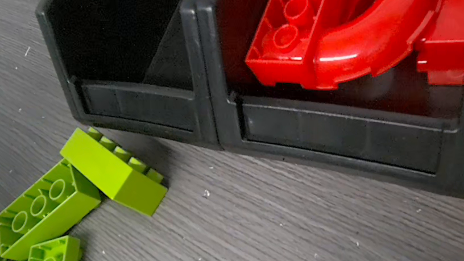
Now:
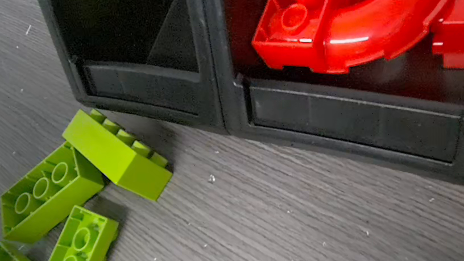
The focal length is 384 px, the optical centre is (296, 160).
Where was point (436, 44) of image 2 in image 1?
[421, 61]
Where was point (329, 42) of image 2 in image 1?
[319, 59]
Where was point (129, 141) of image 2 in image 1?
[126, 157]
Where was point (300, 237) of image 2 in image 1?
[292, 250]
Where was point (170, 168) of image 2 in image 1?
[166, 184]
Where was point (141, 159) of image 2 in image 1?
[137, 175]
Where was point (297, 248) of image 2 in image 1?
[289, 260]
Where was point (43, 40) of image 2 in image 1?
[42, 61]
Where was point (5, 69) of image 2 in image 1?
[3, 90]
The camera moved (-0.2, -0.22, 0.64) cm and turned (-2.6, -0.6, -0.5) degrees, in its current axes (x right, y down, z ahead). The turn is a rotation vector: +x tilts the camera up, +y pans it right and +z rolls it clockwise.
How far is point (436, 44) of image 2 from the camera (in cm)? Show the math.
Same point in image 1: (421, 61)
Lens distortion: small, but non-square pixels can throw off triangulation
Estimated depth ≈ 17.7 cm
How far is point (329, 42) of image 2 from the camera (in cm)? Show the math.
Same point in image 1: (319, 59)
Lens distortion: small, but non-square pixels can throw off triangulation
Estimated depth ≈ 16.4 cm
